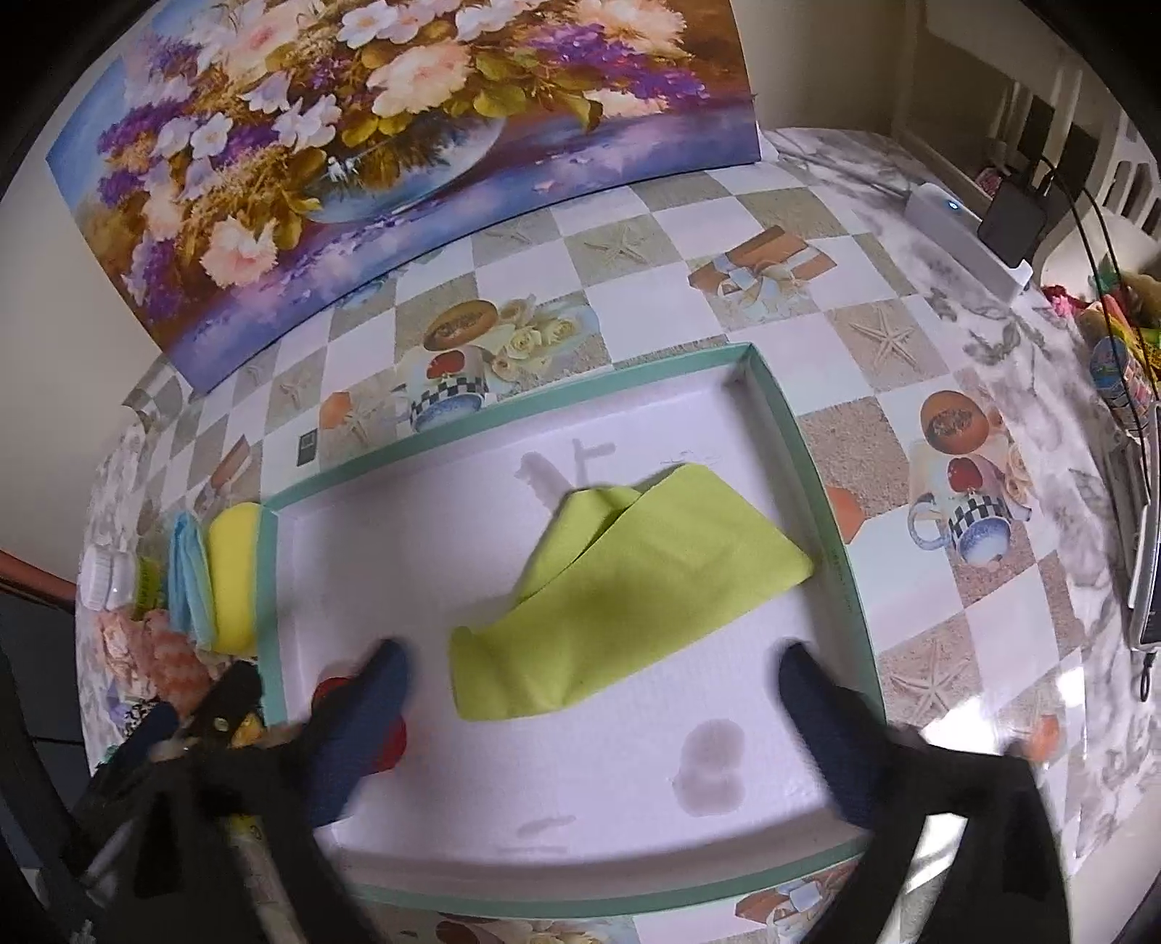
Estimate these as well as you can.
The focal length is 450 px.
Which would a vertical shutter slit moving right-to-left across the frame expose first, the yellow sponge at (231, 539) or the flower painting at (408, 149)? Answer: The flower painting
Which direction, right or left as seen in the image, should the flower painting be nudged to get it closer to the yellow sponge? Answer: Left
